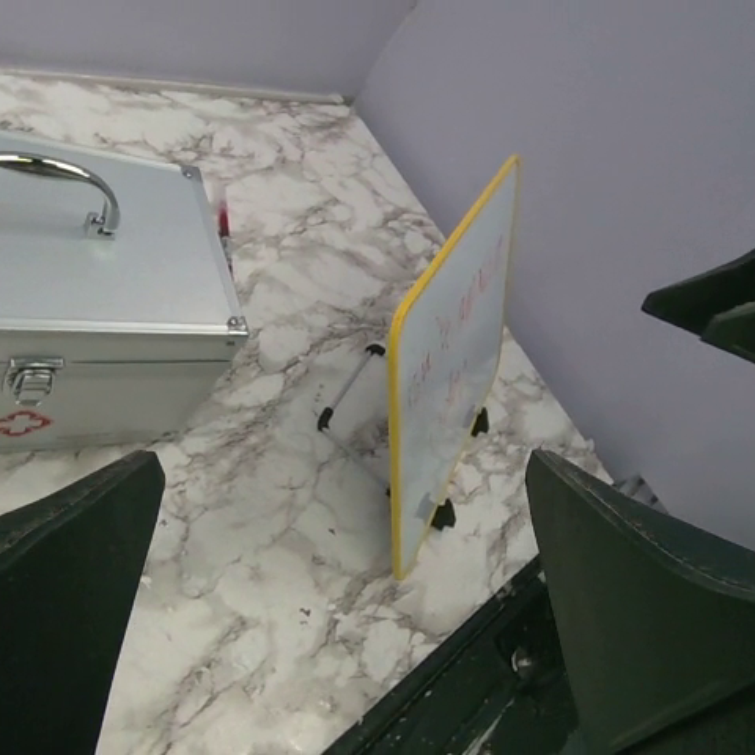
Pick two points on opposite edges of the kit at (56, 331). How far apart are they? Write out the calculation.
True size ≈ 21.5 cm
Endpoints: (56, 142), (56, 447)
Size in the image = 447 − 142 = 305 px
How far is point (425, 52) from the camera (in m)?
0.928
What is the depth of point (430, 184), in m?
0.978
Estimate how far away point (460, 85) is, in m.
0.905
